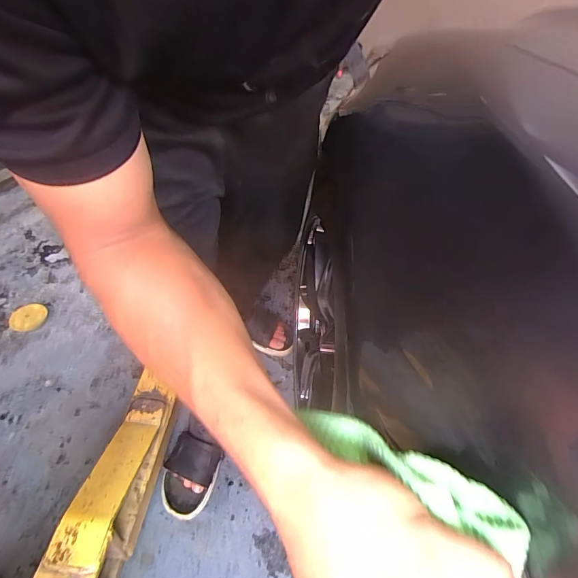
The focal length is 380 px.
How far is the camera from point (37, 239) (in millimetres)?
1271

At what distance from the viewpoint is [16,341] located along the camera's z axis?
1017 mm

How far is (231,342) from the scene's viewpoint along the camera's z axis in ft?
0.818

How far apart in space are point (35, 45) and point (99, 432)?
0.929 meters

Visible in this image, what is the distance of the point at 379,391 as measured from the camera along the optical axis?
413 millimetres

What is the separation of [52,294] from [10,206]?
0.466 meters

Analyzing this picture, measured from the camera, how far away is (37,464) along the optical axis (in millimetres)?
825

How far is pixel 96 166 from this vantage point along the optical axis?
0.219m

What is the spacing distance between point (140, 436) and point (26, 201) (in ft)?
3.547

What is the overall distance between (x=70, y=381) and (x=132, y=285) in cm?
87.6

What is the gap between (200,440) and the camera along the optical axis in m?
0.833

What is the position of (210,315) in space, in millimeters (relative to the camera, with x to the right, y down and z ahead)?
(-54, 18, 257)

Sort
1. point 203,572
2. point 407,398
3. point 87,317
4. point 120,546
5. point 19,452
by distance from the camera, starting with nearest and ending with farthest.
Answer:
point 407,398, point 120,546, point 203,572, point 19,452, point 87,317

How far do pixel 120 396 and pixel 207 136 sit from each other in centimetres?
73.1

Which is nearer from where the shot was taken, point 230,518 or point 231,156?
point 231,156

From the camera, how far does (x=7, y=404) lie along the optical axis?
35.56 inches

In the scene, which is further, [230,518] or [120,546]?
[230,518]

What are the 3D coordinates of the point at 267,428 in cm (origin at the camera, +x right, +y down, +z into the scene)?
(-1.2, 7.5, 20.3)

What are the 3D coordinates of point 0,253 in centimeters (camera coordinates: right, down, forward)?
(-94.2, -11.4, 122.1)

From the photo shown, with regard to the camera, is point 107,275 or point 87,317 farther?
point 87,317

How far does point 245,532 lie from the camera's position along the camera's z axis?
78.2 centimetres

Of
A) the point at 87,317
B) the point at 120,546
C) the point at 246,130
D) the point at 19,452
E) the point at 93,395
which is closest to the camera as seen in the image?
the point at 246,130

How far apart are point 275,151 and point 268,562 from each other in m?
0.783
